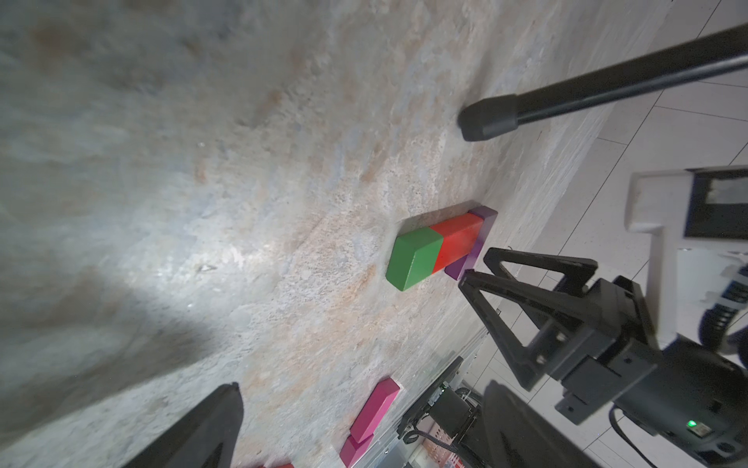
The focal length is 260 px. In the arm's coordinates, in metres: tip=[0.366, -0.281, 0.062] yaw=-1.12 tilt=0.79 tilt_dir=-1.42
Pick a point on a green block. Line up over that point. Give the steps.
Green block: at (417, 247)
Going straight down, the gripper lands at: (294, 312)
Gap right in the image ≈ 0.069 m
Gap up in the image ≈ 0.005 m
Image right, in the arm's axes = (cos(yaw), sin(yaw)) = (cos(-1.12), sin(-1.12)) = (0.436, -0.900)
Image up, in the arm's axes = (-sin(yaw), cos(yaw)) = (0.900, 0.436)
Move = gap right × image right + gap up × image up = 0.069 × (0.436, -0.900) + 0.005 × (0.900, 0.436) = (0.035, -0.060) m
New position = tip + move = (0.366, -0.281) + (0.035, -0.060) = (0.401, -0.341) m
Length of the move = √(0.035² + (-0.060)²) = 0.069 m
Lined up to begin with (within 0.02 m)? 0.069 ≥ 0.02, so no
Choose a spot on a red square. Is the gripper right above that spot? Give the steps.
Red square: at (461, 229)
Going straight down, the gripper lands at: (294, 312)
Gap right in the image ≈ 0.119 m
Gap up in the image ≈ -0.007 m (as if seen from straight overhead; perspective puts the point's pixel above the landing spot)
Image right, in the arm's axes = (cos(yaw), sin(yaw)) = (cos(-1.12), sin(-1.12)) = (0.436, -0.900)
Image up, in the arm's axes = (-sin(yaw), cos(yaw)) = (0.900, 0.436)
Move = gap right × image right + gap up × image up = 0.119 × (0.436, -0.900) + (-0.007) × (0.900, 0.436) = (0.046, -0.110) m
New position = tip + move = (0.366, -0.281) + (0.046, -0.110) = (0.412, -0.391) m
Length of the move = √(0.046² + (-0.110)²) = 0.119 m
Lined up (within 0.02 m)? 0.119 ≥ 0.02, so no
